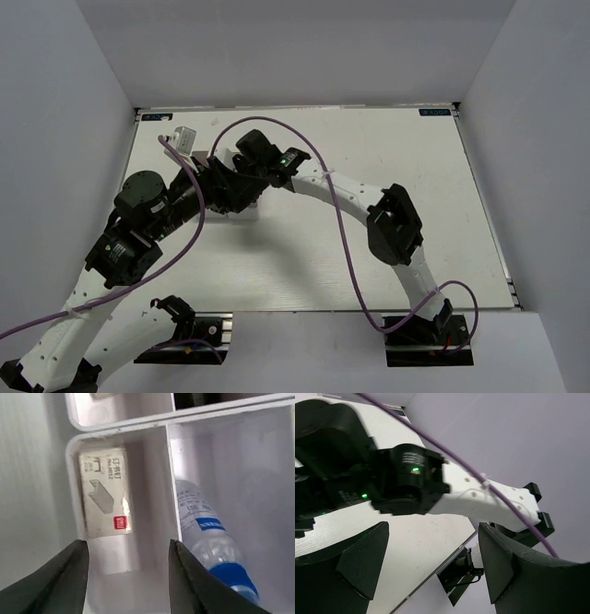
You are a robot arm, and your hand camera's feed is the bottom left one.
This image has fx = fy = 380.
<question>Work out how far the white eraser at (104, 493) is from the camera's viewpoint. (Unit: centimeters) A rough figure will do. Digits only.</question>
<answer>25</answer>
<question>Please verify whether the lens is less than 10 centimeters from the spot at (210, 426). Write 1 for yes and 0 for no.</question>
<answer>0</answer>
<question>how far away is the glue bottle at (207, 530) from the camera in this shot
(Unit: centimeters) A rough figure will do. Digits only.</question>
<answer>20</answer>
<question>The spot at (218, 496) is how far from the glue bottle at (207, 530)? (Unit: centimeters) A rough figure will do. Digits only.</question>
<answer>7</answer>
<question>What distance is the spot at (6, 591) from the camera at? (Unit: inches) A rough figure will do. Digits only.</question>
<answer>4</answer>
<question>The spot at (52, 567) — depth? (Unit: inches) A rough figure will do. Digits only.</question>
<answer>4</answer>
